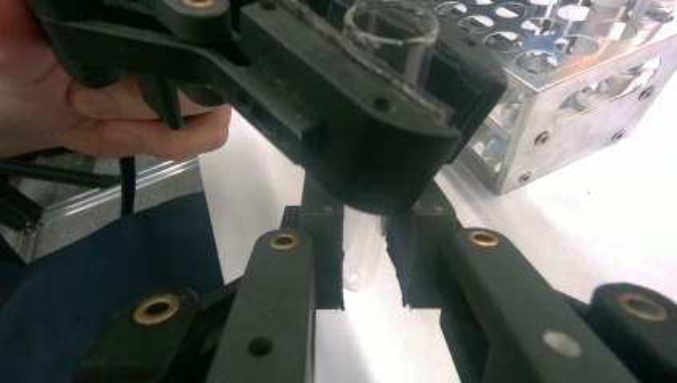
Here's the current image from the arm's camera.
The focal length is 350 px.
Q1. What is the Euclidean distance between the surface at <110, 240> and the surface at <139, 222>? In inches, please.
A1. It's about 0.9 in.

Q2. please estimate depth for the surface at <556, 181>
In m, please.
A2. The surface at <556, 181> sits about 0.207 m away.

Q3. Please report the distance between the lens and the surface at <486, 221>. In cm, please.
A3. Looks like 19.8 cm.

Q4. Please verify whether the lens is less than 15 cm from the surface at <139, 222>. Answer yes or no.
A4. no

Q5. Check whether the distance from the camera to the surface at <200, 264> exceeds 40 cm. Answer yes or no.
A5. no

